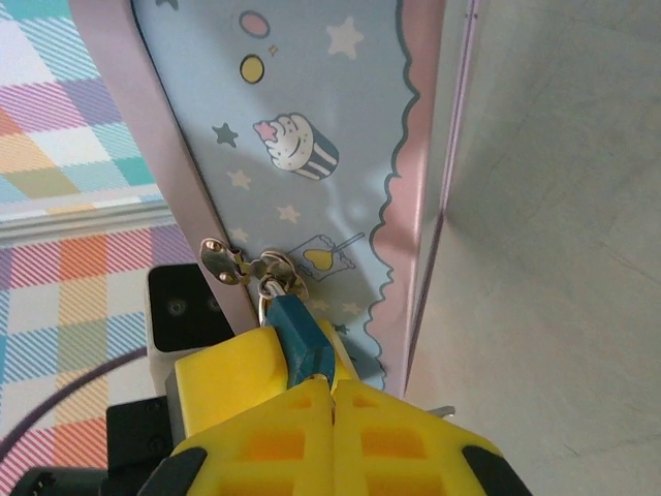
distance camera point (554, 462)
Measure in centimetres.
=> About 18.2 centimetres from the camera.
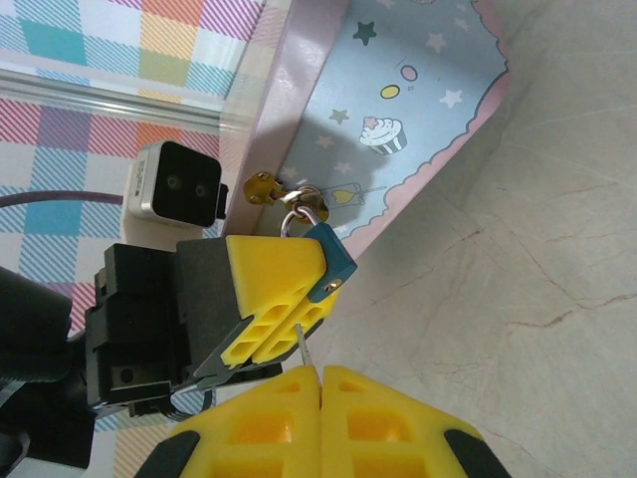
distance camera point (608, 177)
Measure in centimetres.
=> About 13.7 centimetres from the camera.
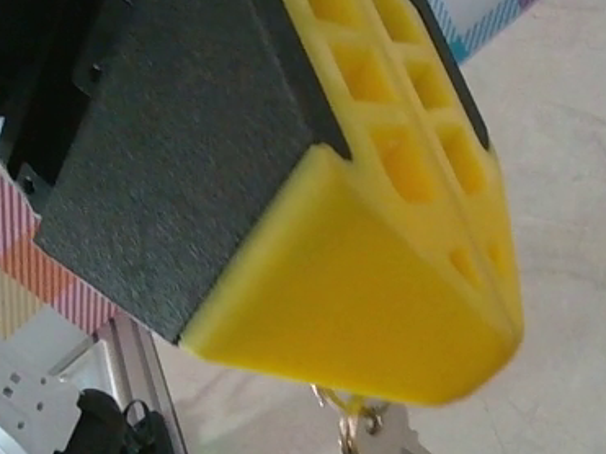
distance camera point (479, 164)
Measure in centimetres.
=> About 9.8 centimetres from the camera.
